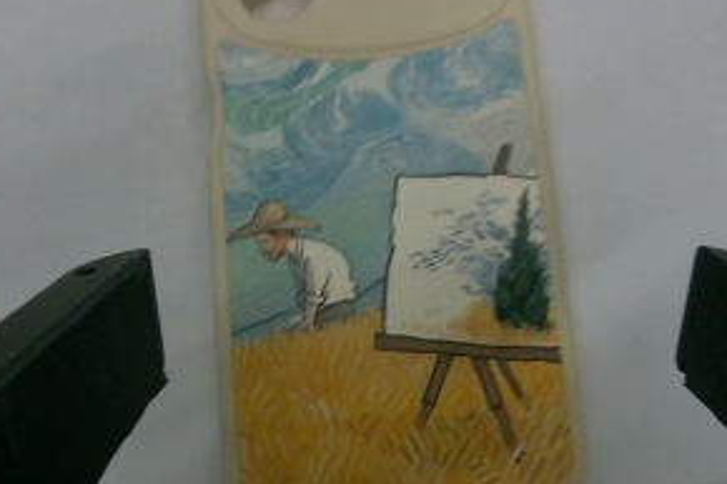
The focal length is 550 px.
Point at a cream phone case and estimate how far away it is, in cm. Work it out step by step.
Position in the image: (404, 422)
Edges: (215, 233), (555, 218)
Size in pixels = √((555 − 215)² + (233 − 218)²) = 340 px
Physical size ≈ 8.0 cm
Distance from the camera = focal length × physical size / size in pixels = 550 × 8.0 / 340 = 12.9 cm
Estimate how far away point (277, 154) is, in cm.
12.8
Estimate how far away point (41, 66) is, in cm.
13.9
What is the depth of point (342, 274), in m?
0.123
